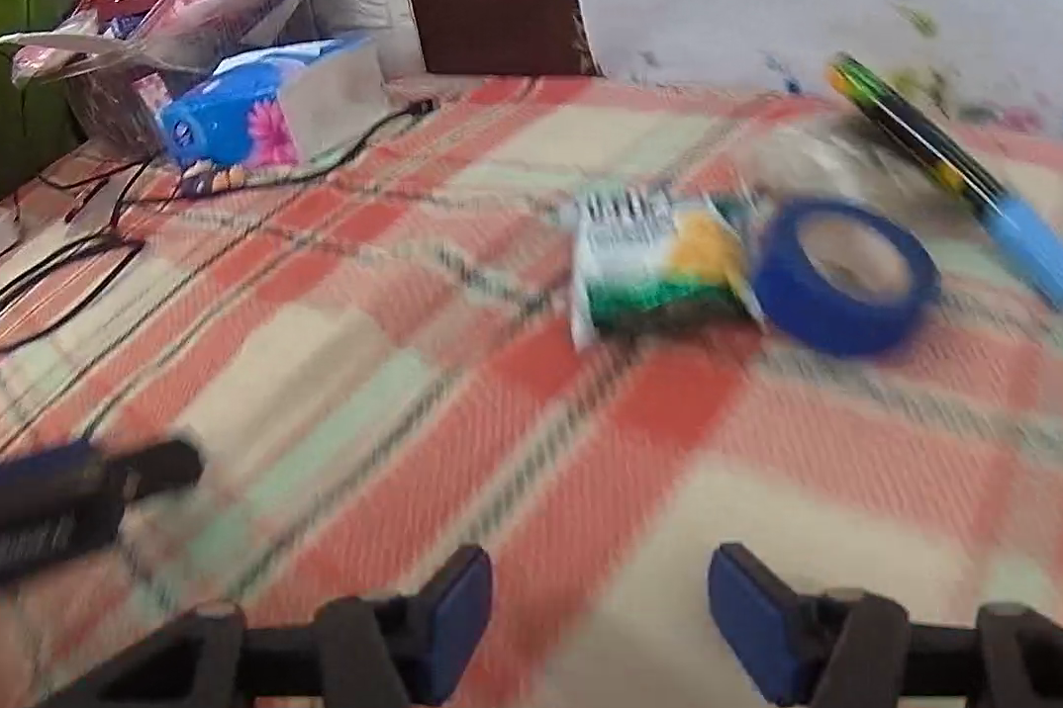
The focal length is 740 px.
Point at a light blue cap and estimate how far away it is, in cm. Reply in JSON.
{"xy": [1024, 238], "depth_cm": 20.8}
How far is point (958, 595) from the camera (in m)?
0.147
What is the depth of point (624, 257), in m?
0.224
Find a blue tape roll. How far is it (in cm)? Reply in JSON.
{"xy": [842, 323], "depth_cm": 19.7}
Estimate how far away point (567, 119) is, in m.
0.380
